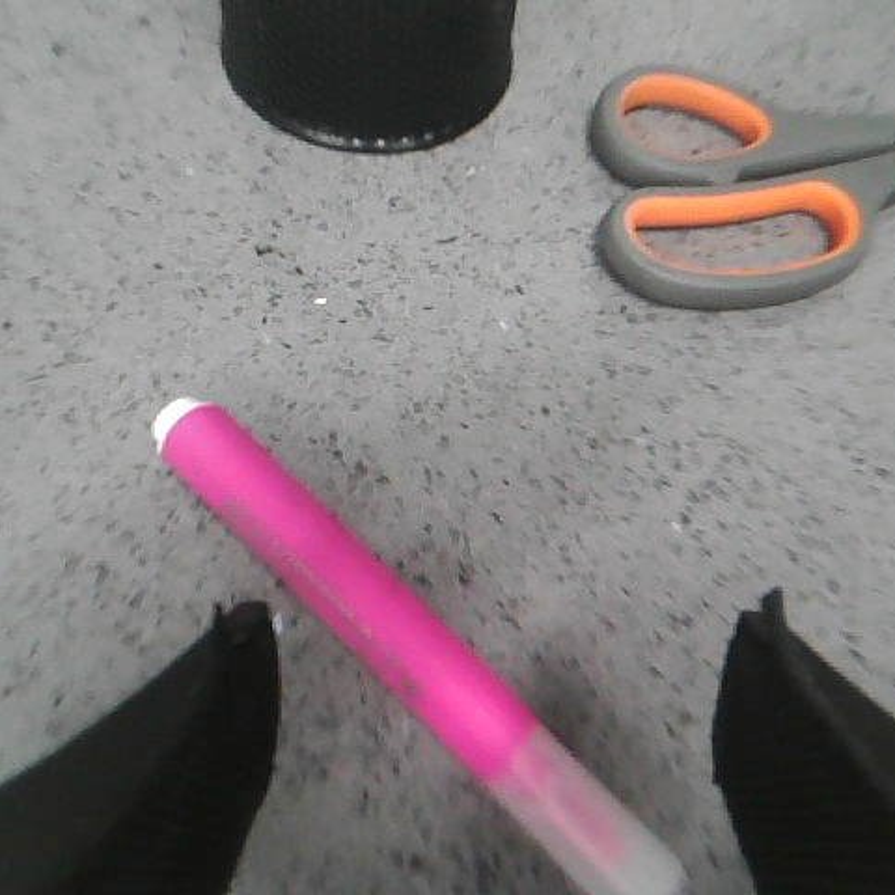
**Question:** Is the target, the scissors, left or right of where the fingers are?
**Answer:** right

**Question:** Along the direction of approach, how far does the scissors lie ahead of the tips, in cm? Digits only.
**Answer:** 15.5

